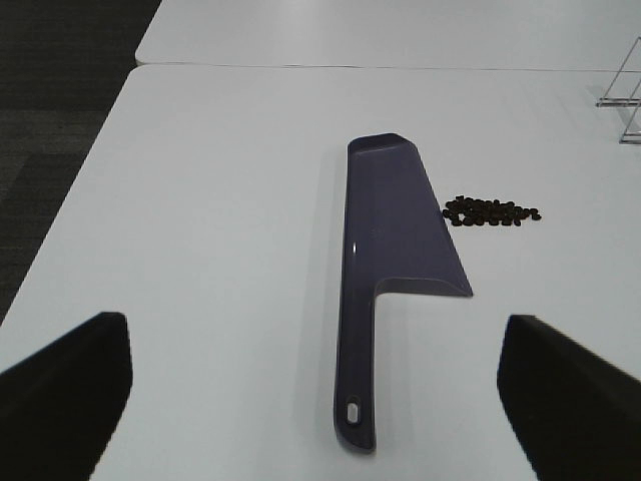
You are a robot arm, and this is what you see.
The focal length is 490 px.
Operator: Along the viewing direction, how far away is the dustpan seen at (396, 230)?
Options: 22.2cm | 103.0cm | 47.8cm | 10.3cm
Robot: 47.8cm
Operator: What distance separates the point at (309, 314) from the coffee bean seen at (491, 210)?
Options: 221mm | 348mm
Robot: 221mm
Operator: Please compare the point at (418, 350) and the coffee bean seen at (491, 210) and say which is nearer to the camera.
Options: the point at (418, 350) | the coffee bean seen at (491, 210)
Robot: the point at (418, 350)
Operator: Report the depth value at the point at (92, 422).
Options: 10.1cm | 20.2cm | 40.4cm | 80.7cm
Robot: 10.1cm
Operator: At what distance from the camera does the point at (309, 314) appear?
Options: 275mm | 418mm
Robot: 418mm
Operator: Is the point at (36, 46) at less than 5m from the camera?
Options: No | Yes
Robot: Yes
